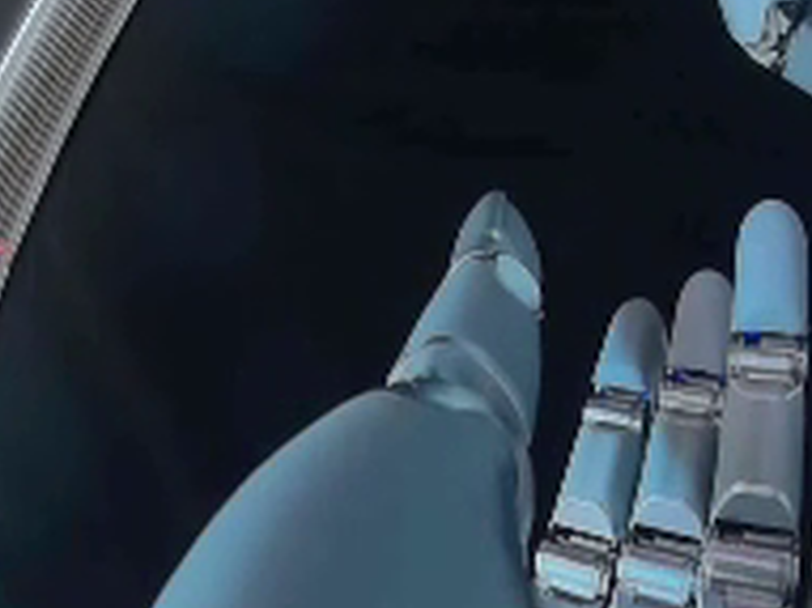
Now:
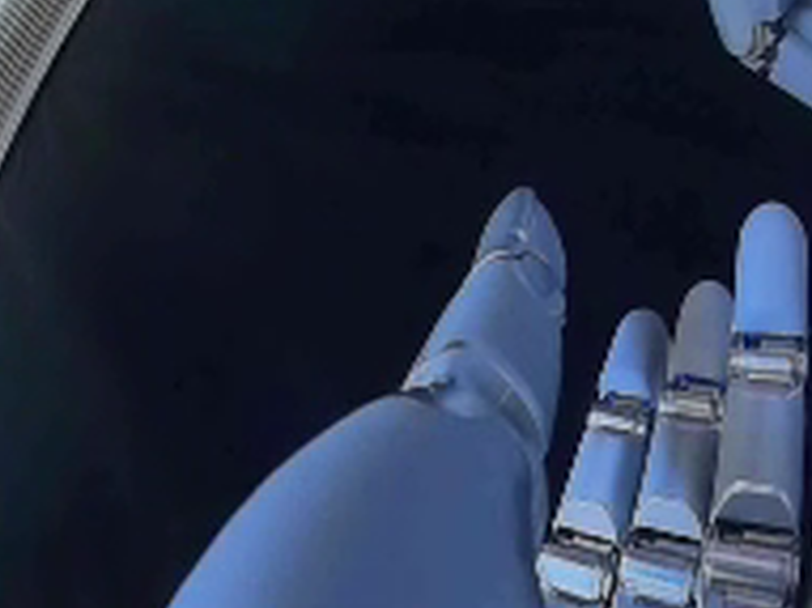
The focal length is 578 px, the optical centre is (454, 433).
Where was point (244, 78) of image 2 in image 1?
[286, 93]
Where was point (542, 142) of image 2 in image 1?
[574, 152]
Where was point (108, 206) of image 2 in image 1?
[153, 222]
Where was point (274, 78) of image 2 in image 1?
[316, 93]
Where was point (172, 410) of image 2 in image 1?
[221, 426]
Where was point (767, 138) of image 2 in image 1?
out of view
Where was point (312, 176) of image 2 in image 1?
[357, 192]
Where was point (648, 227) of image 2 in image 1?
[696, 241]
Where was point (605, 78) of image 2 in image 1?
[650, 89]
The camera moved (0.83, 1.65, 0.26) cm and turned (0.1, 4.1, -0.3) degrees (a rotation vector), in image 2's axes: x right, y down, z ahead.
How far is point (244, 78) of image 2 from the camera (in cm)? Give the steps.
Same point in image 1: (286, 93)
Lens distortion: too large to triangulate
Depth ≈ 79.4 cm
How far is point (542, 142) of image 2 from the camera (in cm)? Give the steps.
Same point in image 1: (574, 152)
Lens distortion: too large to triangulate
Depth ≈ 65.1 cm
